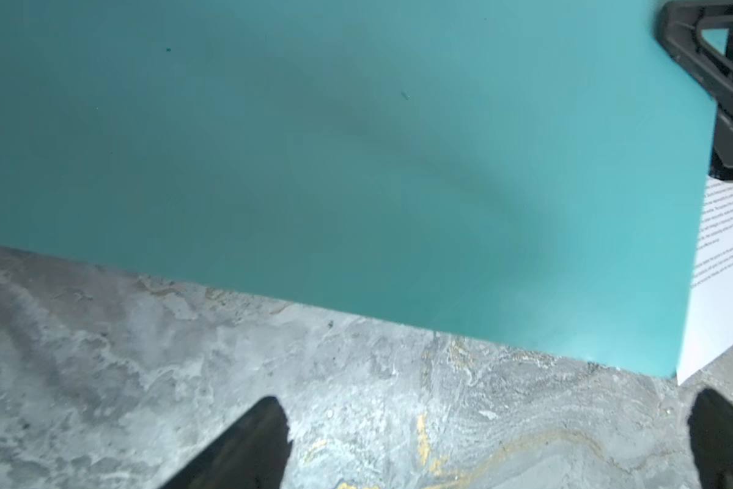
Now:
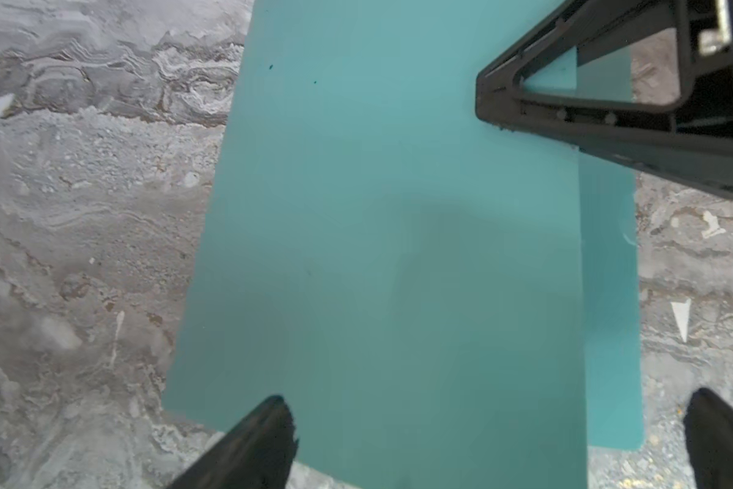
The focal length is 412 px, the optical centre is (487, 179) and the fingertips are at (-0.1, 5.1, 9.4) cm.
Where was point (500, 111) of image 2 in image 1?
[683, 44]
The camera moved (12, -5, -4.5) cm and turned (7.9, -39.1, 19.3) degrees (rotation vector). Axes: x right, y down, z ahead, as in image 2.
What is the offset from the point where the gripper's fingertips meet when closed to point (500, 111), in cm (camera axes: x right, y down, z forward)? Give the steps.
Same point in image 1: (683, 44)
Lens distortion: small
Without the rotation = (683, 44) rotated by (-7.9, 39.1, -19.3) degrees = (1144, -156)
Parallax in x = 1144 - 500 = 644 px
Pixels from centre = 1144 - 487 = 657 px
Depth = (focal length * move right - pixels from centre * move ahead) / parallax = (412 * 12 - 657 * (-4.5)) / 644 = (4944 - (-2956.5)) / 644 = 7900.5 / 644 = 12.3 cm
Right of the camera = (x - centre x) * depth / focal length = (500 - 487) * 12.3 / 412 = 0.4 cm
Down from the camera = (y - centre y) * depth / focal length = (111 - 179) * 12.3 / 412 = -2.0 cm
From the fingertips = (right, down, depth) - fingertips = (0.4, -2.0, 12.3) - (-0.1, 5.1, 9.4) = (0.5, -7.1, 2.9) cm
Between the fingers? no
